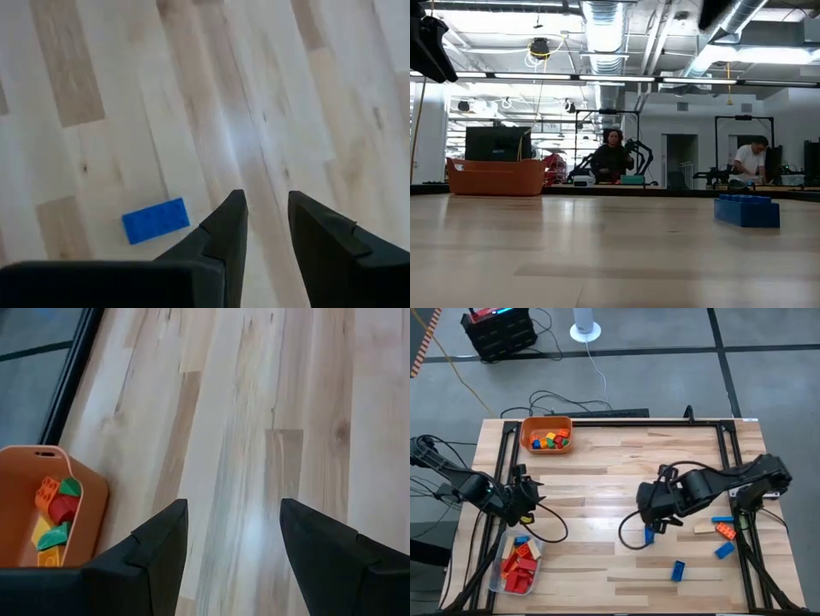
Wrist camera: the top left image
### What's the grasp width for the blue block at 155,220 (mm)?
33 mm

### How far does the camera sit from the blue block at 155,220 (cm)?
29.7 cm

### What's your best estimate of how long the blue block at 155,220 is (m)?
0.066 m

